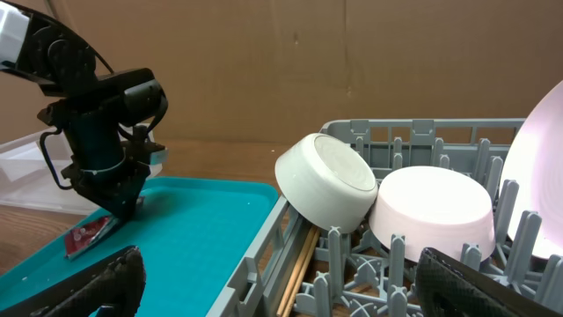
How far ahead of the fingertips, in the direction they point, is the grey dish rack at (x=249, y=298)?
7.5 centimetres in the pointing direction.

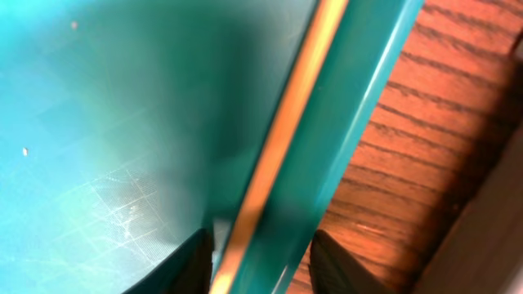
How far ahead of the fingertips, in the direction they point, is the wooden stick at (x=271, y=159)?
0.9 centimetres in the pointing direction.

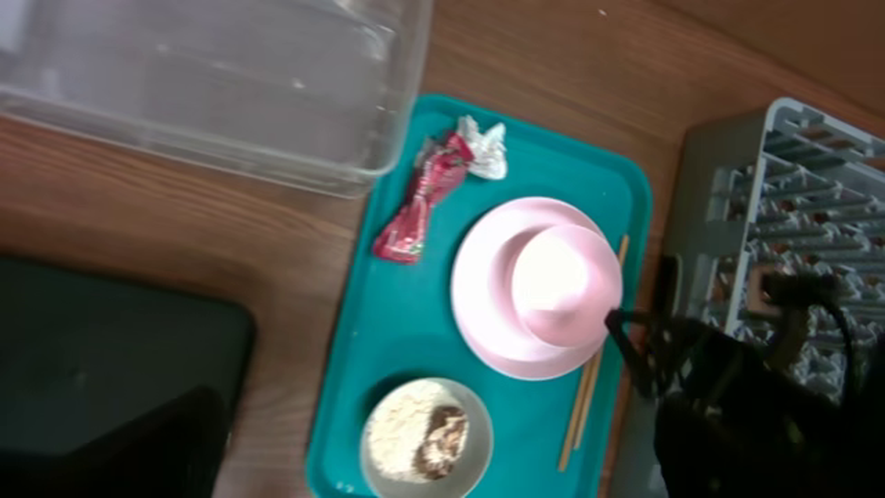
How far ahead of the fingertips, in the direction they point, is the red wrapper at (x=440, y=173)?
34.2 centimetres in the pointing direction.

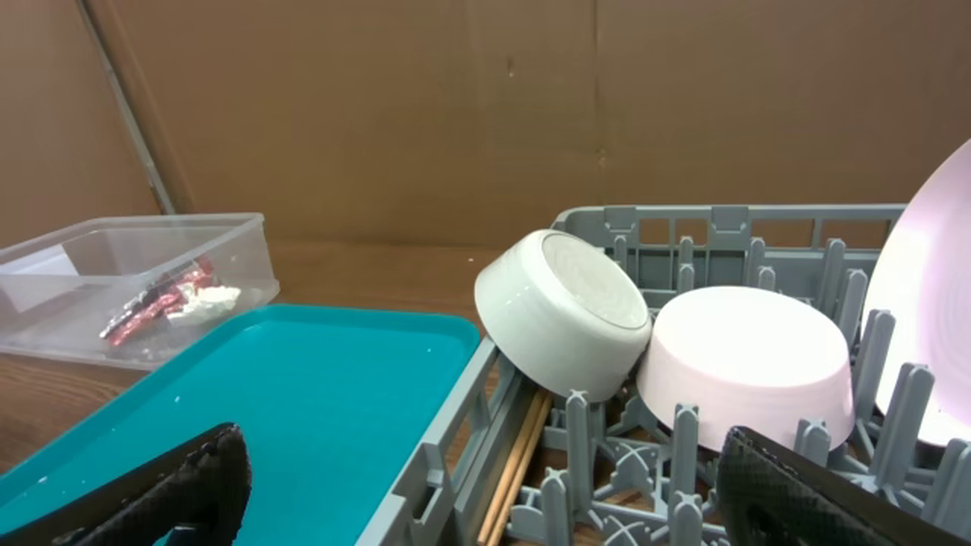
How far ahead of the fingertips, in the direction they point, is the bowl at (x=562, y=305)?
16.3 centimetres in the pointing direction.

